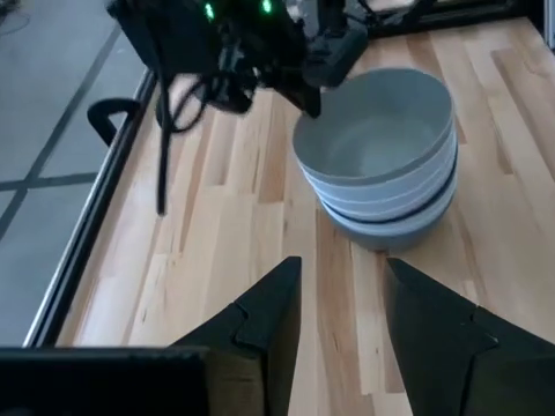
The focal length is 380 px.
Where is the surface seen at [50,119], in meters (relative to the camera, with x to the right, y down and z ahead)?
(-1.385, -0.543, 2.433)

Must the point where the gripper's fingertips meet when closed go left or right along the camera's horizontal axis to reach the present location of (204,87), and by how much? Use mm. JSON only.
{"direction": "left", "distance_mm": 84}

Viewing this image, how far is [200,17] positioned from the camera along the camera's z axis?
0.277 meters

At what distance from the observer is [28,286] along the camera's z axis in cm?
165.6

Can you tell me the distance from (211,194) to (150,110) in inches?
10.56

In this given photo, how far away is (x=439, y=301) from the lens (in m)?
0.074

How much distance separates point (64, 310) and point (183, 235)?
16.7 cm

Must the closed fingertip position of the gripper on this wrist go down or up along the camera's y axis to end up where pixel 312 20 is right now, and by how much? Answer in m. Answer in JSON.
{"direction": "up", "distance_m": 0.190}

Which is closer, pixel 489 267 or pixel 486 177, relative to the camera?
pixel 489 267

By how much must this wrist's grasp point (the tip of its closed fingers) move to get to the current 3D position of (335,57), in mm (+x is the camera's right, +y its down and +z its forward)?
(29, -149, 211)

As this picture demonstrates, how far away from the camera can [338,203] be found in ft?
1.193

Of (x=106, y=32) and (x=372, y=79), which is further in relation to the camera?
(x=106, y=32)

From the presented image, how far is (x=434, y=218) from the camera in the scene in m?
0.377

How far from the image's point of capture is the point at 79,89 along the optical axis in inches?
102.34

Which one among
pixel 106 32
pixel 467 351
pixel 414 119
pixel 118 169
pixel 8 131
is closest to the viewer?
pixel 467 351

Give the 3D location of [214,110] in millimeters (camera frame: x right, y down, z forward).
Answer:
(-110, -174, 684)

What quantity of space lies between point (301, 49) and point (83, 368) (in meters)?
0.332

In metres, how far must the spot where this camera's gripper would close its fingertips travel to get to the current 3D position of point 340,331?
0.315

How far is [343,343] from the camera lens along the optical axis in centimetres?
38.9

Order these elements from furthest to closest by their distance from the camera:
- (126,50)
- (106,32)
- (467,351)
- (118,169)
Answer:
(106,32)
(126,50)
(118,169)
(467,351)

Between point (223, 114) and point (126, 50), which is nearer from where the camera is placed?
point (223, 114)

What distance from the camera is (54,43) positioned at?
10.127 ft

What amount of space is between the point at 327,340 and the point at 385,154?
20.9 cm

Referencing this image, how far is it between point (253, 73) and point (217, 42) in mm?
45

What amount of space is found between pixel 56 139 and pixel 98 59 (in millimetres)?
838

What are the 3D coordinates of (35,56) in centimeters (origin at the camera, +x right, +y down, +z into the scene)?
(-182.7, -115.4, 302.2)

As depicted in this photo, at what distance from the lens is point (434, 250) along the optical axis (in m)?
0.427
